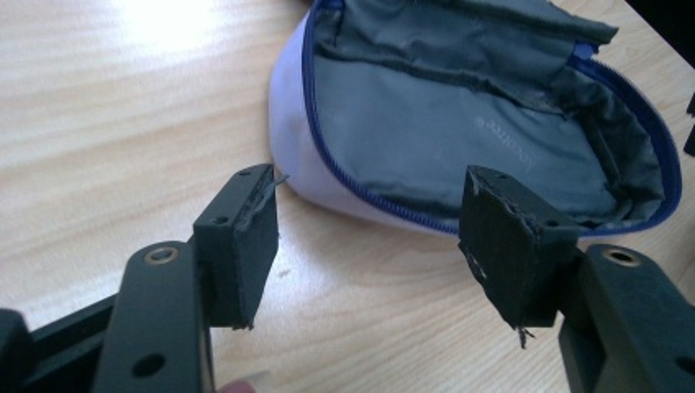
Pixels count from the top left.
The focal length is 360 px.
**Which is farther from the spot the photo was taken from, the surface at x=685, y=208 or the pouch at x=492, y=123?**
the surface at x=685, y=208

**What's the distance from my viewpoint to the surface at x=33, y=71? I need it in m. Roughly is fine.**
0.15 m

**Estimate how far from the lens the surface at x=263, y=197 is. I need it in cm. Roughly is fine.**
9 cm

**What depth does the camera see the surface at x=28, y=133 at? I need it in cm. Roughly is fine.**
14 cm

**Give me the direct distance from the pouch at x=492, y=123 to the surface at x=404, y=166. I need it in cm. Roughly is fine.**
8 cm

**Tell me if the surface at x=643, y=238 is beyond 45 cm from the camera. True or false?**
false

